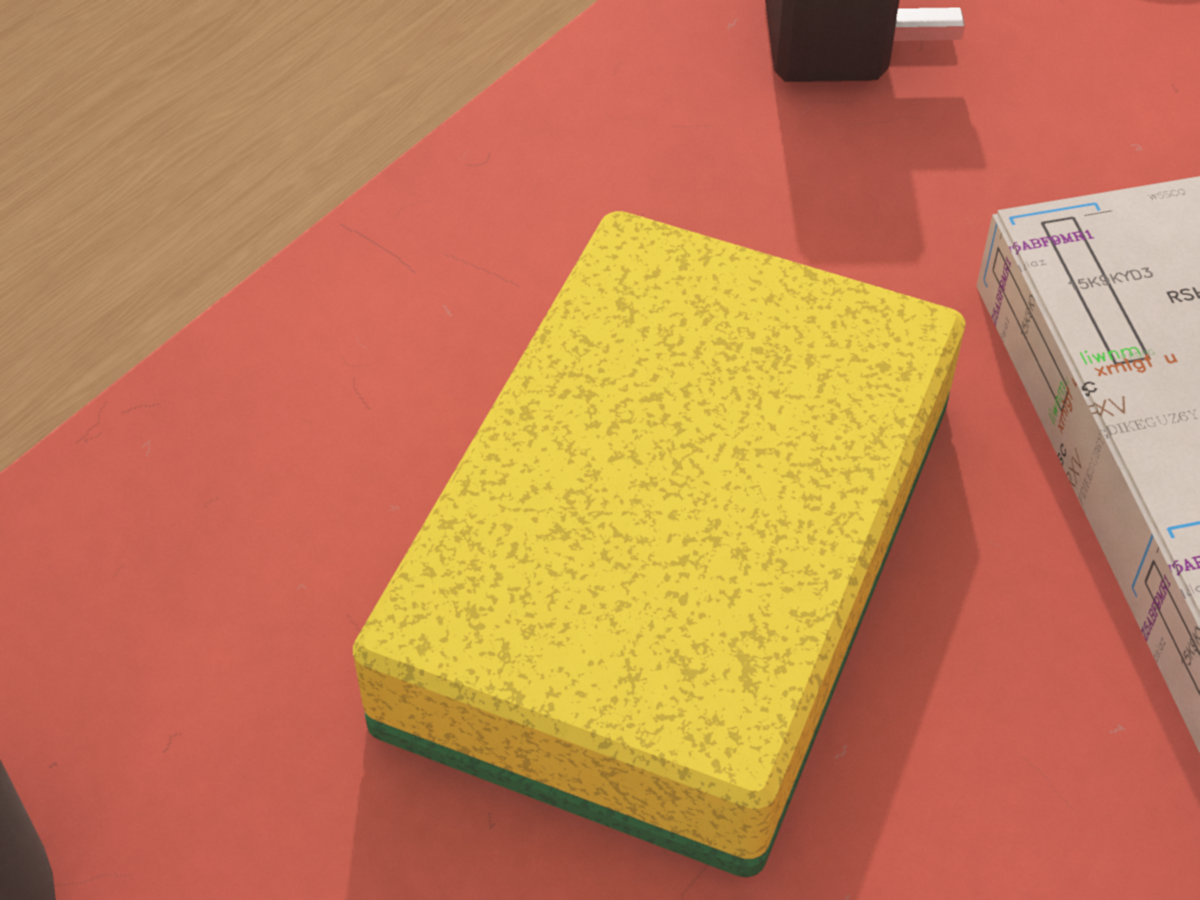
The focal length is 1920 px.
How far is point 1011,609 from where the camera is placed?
1.168ft

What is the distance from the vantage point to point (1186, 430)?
1.161 feet

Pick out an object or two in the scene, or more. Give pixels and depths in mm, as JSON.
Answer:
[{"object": "sponge", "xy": [664, 540], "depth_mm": 332}]

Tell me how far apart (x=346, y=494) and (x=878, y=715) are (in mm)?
110

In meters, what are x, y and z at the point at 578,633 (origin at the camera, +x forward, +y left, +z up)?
(0.320, 0.004, -0.031)

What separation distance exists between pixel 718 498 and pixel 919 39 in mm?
153

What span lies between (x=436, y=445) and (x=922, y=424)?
3.78 inches

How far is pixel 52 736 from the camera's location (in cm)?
33.9

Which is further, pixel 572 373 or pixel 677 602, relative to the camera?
pixel 572 373

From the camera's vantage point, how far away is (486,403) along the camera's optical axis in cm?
38.6

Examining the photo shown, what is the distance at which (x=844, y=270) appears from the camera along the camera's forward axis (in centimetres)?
40.9

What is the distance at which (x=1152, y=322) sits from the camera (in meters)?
0.370

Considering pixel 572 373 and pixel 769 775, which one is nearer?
pixel 769 775

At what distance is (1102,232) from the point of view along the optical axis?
0.385 meters

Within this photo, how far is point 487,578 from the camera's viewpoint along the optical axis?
1.073 ft

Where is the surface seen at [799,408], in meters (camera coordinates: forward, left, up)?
(0.350, -0.036, 0.008)

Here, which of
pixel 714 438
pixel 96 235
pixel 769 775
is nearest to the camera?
pixel 769 775

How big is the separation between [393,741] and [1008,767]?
0.108 meters
